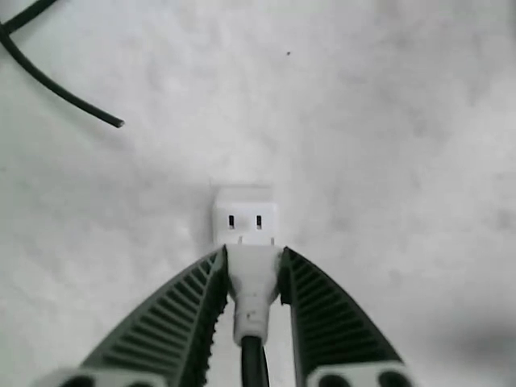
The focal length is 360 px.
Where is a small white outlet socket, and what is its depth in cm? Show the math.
Position in the image: (243, 205)
Edge pixels: (210, 215), (276, 215)
Size in the image = 276 - 210 = 66 px
Physical size ≈ 3.2 cm
Depth = focal length × physical size / size in the image = 360 × 3.2 / 66 = 17.5 cm
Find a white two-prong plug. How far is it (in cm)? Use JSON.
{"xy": [251, 282], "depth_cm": 11.8}
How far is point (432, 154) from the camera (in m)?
0.163
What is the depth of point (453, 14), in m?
0.138
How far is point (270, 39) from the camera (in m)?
0.144
